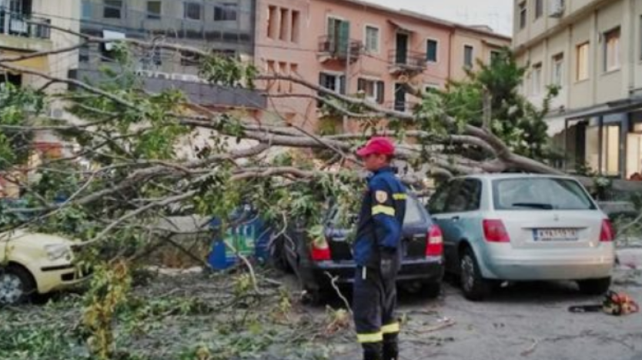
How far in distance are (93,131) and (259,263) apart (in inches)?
106

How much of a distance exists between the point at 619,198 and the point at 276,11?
1166 inches

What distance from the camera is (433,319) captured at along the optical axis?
775cm

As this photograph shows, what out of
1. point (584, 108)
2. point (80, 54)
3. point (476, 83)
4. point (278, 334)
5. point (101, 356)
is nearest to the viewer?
point (101, 356)

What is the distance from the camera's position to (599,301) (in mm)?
8591

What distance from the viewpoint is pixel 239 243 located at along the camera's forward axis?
30.7 feet

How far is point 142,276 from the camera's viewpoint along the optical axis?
9.41 meters

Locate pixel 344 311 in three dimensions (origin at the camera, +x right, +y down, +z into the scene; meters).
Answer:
(0.23, 1.26, 7.11)

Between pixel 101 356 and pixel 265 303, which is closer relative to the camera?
pixel 101 356

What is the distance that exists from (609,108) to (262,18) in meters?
21.0

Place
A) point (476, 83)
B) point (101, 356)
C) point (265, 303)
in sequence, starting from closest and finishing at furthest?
point (101, 356), point (265, 303), point (476, 83)

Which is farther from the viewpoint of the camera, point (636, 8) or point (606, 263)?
point (636, 8)

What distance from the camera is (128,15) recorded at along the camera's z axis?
1340 inches

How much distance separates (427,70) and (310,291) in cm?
4322

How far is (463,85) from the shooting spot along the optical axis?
68.6 feet

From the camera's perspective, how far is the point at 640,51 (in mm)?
22634

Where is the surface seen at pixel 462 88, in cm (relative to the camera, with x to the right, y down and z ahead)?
(379, -245, 1969)

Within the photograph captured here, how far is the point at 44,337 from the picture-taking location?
6.78 metres

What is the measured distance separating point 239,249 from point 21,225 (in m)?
2.45

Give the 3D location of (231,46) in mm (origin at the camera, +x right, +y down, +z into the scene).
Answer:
(-4519, -6756, 37801)

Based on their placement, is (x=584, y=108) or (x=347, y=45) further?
(x=347, y=45)

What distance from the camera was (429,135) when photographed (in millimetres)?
10910

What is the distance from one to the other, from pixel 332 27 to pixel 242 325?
1521 inches
